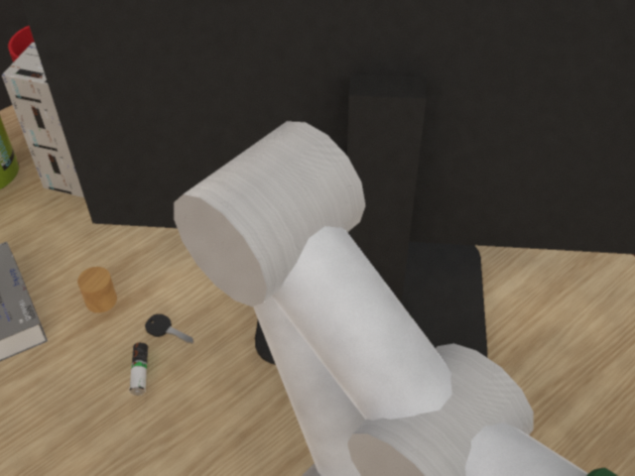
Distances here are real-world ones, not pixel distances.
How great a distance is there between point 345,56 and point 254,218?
258 mm

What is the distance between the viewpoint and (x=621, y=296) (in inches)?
31.48

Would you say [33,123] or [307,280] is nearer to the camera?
[307,280]

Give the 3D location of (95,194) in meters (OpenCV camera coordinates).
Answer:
(-0.201, -0.039, 0.708)

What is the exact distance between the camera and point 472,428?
1.250 feet

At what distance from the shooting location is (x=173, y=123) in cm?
63.7

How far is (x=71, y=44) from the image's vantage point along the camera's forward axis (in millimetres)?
587

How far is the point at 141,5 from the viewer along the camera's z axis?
557 millimetres

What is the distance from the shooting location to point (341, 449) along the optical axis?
461mm

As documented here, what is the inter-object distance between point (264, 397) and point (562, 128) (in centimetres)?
34.7

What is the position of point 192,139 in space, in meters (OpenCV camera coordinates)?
(-0.103, -0.081, 0.648)

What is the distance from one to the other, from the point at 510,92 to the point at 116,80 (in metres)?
0.299

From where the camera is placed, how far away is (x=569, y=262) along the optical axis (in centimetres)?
82.9

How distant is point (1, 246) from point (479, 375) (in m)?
0.583

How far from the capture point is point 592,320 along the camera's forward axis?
78.0cm

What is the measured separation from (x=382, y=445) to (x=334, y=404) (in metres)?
0.065

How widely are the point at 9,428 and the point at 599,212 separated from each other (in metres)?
0.550

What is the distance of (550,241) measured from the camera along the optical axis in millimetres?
705

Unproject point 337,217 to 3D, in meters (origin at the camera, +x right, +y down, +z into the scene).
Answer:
(0.010, -0.010, 0.384)
